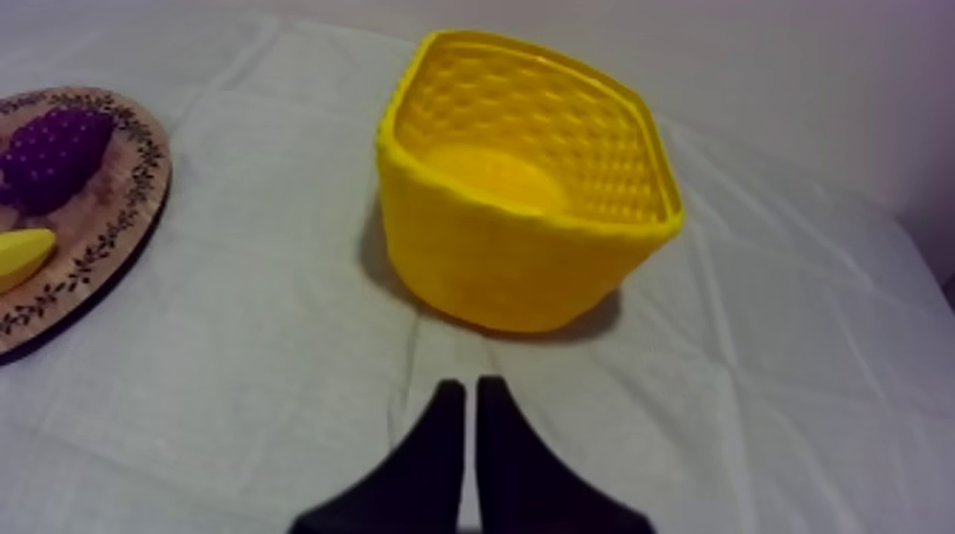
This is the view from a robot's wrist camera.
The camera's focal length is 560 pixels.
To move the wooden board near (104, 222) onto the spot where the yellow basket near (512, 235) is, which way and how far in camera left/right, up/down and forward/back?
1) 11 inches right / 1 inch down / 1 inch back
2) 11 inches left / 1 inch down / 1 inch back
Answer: 1
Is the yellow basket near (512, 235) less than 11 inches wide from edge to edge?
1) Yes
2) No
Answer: 1
